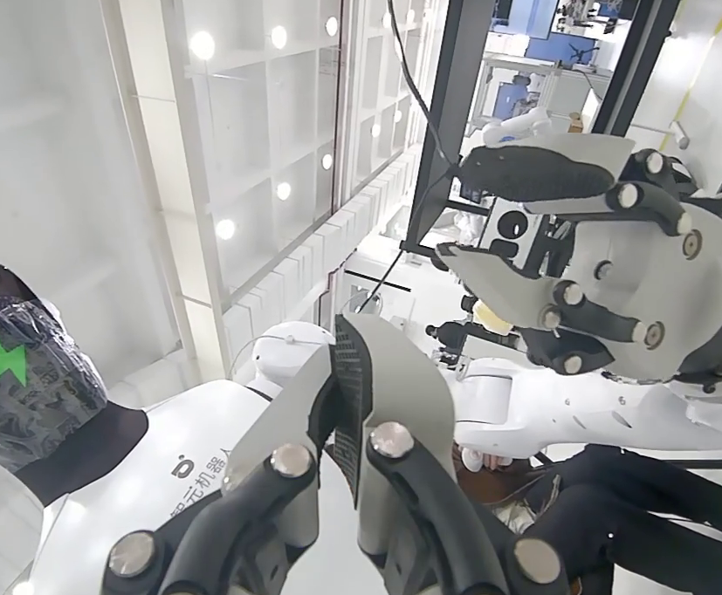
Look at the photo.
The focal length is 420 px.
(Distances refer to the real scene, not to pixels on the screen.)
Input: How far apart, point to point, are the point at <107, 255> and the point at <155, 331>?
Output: About 88.1 centimetres.
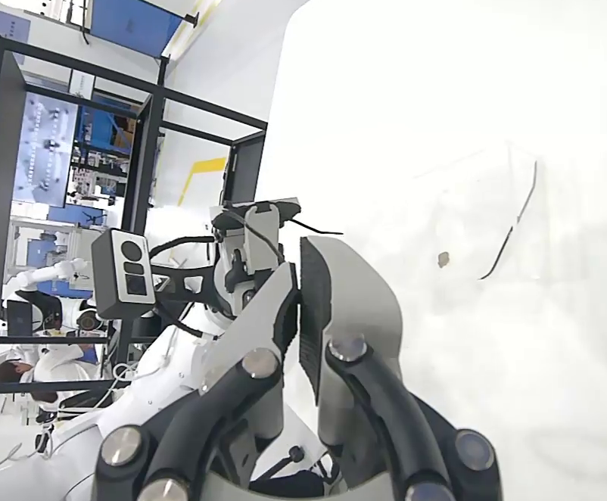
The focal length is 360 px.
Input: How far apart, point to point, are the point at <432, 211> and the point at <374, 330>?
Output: About 27.2 centimetres.
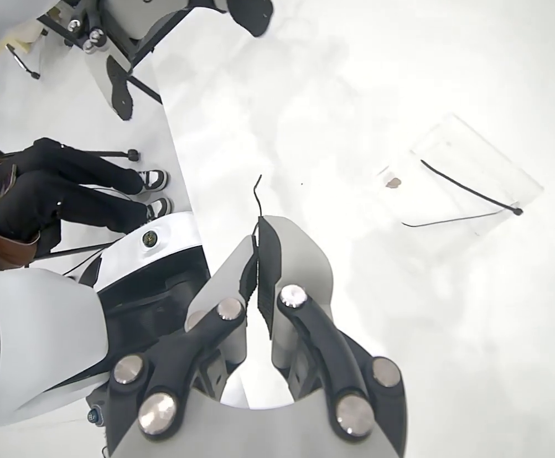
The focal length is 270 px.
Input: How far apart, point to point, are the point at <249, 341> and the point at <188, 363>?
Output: About 27.1 centimetres.
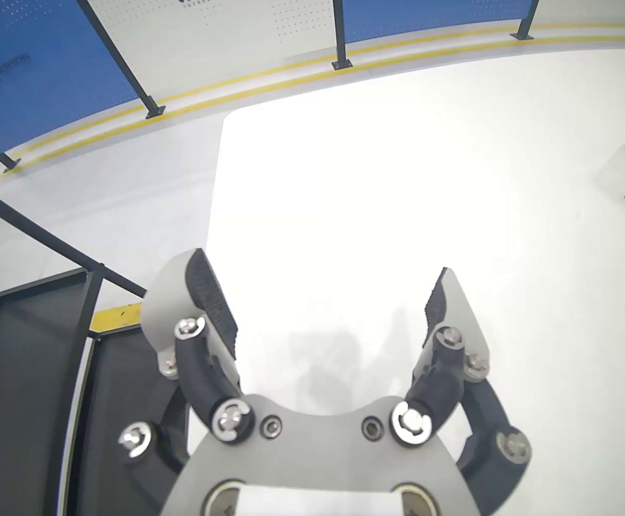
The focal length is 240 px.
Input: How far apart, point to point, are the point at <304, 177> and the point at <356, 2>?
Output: About 192.8 centimetres.
